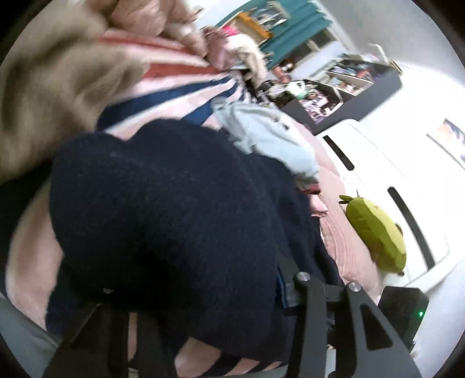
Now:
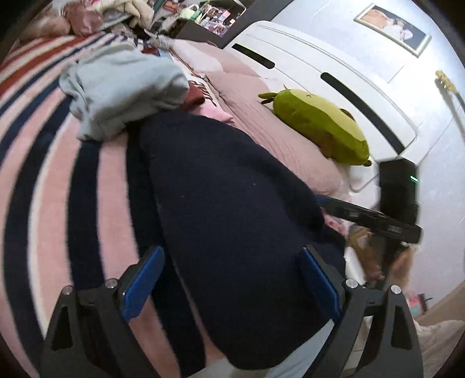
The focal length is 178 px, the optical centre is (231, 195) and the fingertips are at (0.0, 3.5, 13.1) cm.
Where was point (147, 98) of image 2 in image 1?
[296, 177]
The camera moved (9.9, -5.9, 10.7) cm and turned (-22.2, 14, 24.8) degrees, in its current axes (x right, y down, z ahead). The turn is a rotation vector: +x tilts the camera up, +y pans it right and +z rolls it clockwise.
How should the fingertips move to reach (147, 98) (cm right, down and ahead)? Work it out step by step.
Same point in image 1: (296, 177)
Lens distortion: too large to triangulate
Depth: about 17.7 cm
Right of the camera: about -10.4 cm
Down from the camera: about -12.0 cm
Offset = (right, down, depth) - fingertips = (-10.4, -12.0, 17.7) - (0.0, 3.5, 13.1) = (-10.4, -15.5, 4.6) cm
If I closed now, would that point be between the fingertips? no
